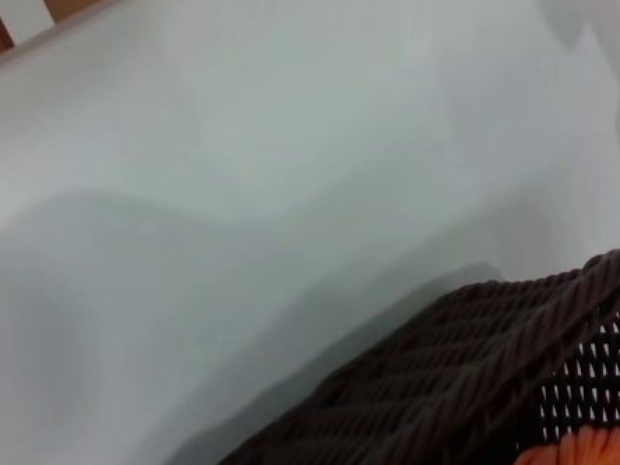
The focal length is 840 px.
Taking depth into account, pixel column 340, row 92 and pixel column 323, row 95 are 0.9cm apart.
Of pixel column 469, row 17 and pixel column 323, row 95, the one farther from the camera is pixel column 469, row 17.
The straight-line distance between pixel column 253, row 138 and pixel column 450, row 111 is 11.4cm.
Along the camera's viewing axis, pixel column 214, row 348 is 28.6cm out.
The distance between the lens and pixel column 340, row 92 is 31.5cm.
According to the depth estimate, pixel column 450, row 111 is 36.6cm from the camera.
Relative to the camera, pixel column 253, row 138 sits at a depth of 28.8cm.
